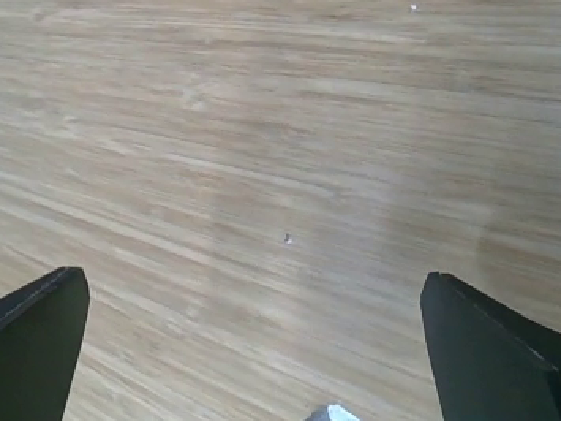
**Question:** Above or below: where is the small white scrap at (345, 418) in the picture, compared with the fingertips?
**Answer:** below

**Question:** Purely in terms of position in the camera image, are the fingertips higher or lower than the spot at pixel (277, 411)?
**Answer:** higher

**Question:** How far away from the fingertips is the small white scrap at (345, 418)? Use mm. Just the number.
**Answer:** 78

